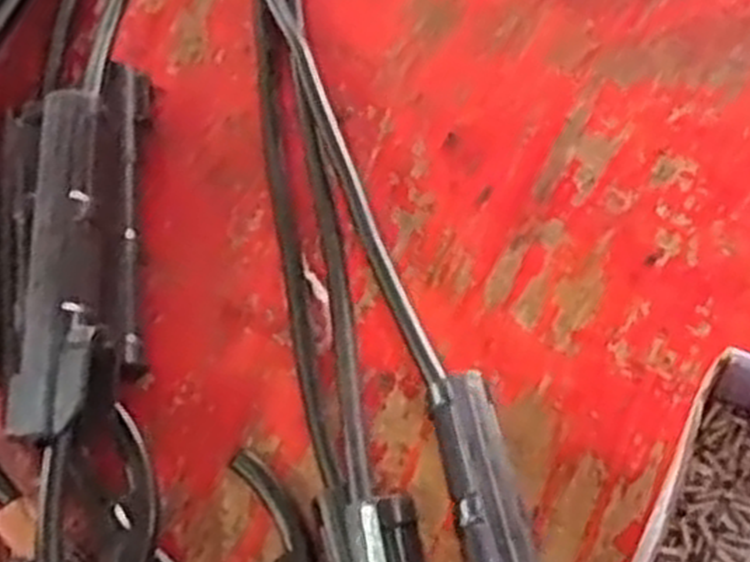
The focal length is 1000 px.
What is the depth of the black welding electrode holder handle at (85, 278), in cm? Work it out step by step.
Edges: (111, 63), (67, 431)
Actual size ≈ 16.6 cm
Apparent size = √((111 − 67)² + (431 − 63)²) = 371 px
Depth = focal length × actual size ÷ apparent size = 1000 × 16.6 ÷ 371 = 44.7 cm
